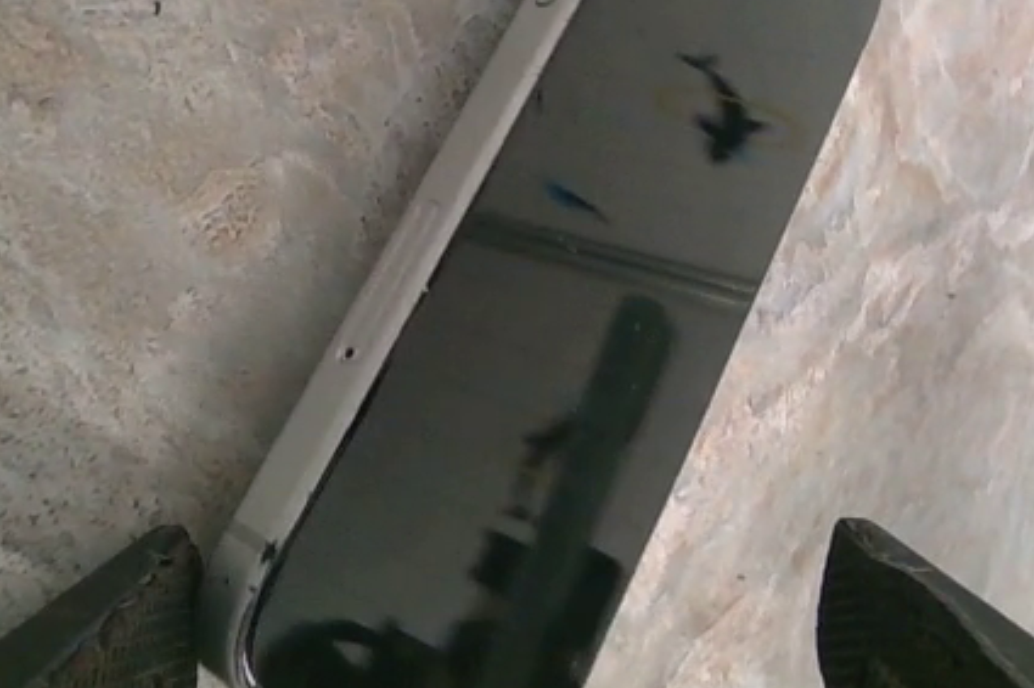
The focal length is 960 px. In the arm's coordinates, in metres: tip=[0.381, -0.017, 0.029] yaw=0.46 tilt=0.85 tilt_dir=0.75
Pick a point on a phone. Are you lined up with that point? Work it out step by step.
Phone: pixel (419, 570)
Spot straight below the gripper: (395, 515)
Offset right in the picture ≈ 0.003 m
Offset up in the picture ≈ -0.009 m
Picture right, in the arm's axes = (cos(yaw), sin(yaw)) = (cos(0.46), sin(0.46)) = (0.896, 0.444)
Picture up, in the arm's axes = (-sin(yaw), cos(yaw)) = (-0.444, 0.896)
Move = offset right × picture right + offset up × picture up = 0.003 × (0.896, 0.444) + (-0.009) × (-0.444, 0.896) = (0.007, -0.007) m
Goal = tip + move = (0.381, -0.017) + (0.007, -0.007) = (0.388, -0.024) m
Distance to move = √(0.007² + (-0.007)²) = 0.010 m
Lined up (within 0.02 m)? 0.010 < 0.02, so yes
